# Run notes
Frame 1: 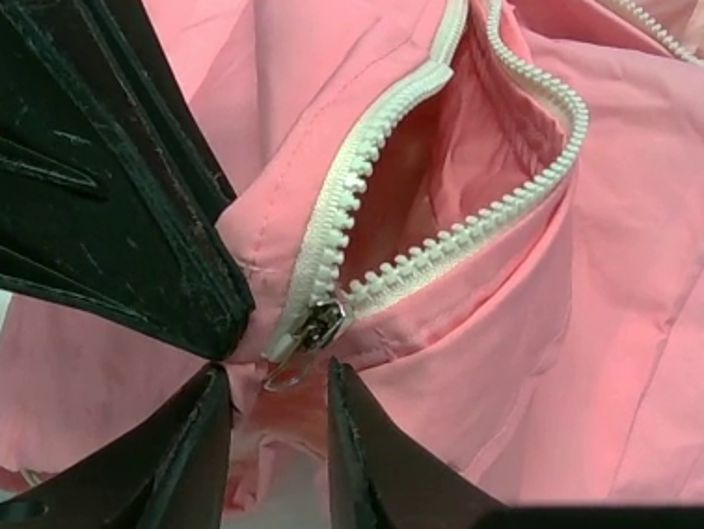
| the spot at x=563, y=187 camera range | 17.2 centimeters. |
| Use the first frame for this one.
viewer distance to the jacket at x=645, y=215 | 30.0 centimeters. |
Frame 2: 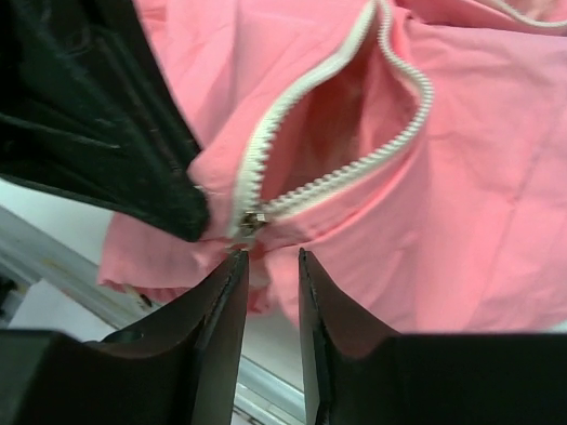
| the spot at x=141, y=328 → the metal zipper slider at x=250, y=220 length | 6.9 centimeters. |
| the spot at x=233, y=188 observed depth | 14.0 centimeters. |
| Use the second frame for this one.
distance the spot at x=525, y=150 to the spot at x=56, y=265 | 42.6 centimeters. |
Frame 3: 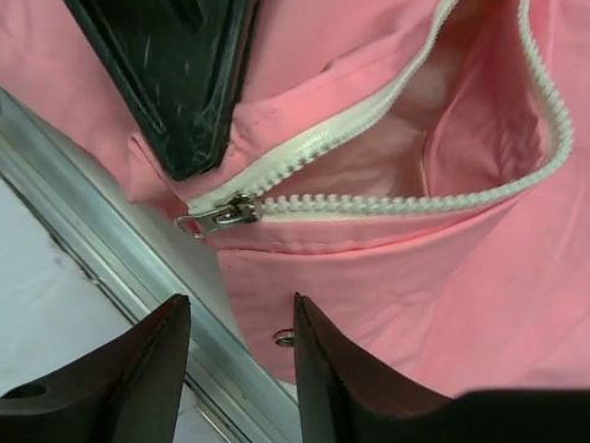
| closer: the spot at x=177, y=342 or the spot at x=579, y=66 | The spot at x=177, y=342. |
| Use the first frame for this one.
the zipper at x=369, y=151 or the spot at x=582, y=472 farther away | The spot at x=582, y=472. |
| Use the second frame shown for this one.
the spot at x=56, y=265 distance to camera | 42.9 centimeters. |
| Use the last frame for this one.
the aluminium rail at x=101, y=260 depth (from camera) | 28.9 centimeters. |
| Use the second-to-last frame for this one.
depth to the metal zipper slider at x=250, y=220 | 14.6 centimeters. |
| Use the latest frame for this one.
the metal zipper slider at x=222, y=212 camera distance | 12.5 centimeters. |
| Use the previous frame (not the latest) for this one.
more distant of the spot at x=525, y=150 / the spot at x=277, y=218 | The spot at x=525, y=150. |
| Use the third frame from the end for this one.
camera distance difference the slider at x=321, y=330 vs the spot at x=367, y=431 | 3.6 centimeters. |
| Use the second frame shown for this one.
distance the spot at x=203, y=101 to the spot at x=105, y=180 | 19.7 centimeters. |
